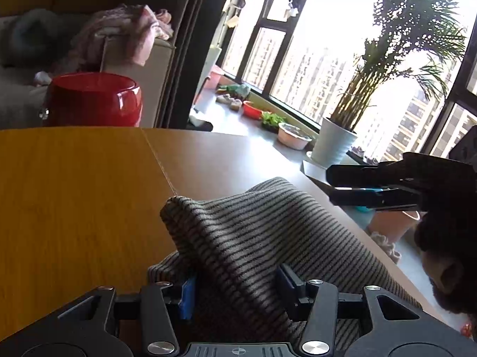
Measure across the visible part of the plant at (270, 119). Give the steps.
Actual span: about 21.9 cm
Endpoints: (261, 117), (282, 122)
Span in the image = sqrt((282 - 261)^2 + (122 - 117)^2) = 22 px
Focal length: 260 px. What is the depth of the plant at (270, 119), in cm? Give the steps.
Depth = focal length * actual span / span in the image = 260 * 21.9 / 22 = 258.8 cm
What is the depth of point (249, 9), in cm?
306.3
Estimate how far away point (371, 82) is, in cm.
165.7
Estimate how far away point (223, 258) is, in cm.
12.7
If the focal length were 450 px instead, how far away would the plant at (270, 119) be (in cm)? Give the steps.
Depth = focal length * actual span / span in the image = 450 * 21.9 / 22 = 448.0 cm
